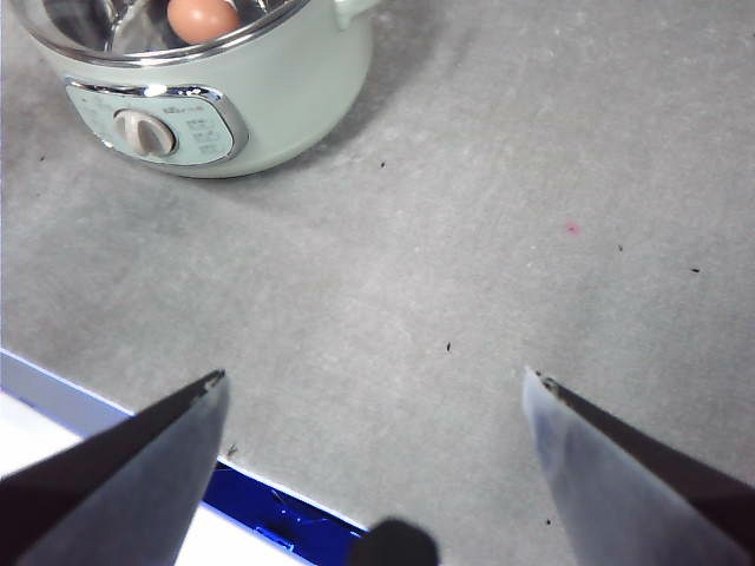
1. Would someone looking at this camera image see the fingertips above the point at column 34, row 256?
No.
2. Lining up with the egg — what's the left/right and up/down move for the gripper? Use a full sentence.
Aligning the claw with the egg in the tool frame takes 0.144 m left and 0.113 m up.
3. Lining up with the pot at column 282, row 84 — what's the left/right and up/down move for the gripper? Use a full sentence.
Aligning the claw with the pot in the tool frame takes 0.071 m left and 0.066 m up.
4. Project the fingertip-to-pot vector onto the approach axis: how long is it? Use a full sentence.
The fingertips would draw level with the pot after a forward move of 0.280 m.
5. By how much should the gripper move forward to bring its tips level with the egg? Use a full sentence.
Along the gripper's pointing direction, the egg lies ahead of the fingertips by 0.358 m.
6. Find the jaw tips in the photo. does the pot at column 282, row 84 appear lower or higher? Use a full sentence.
In the photo, the pot at column 282, row 84 appears higher than the jaw tips.
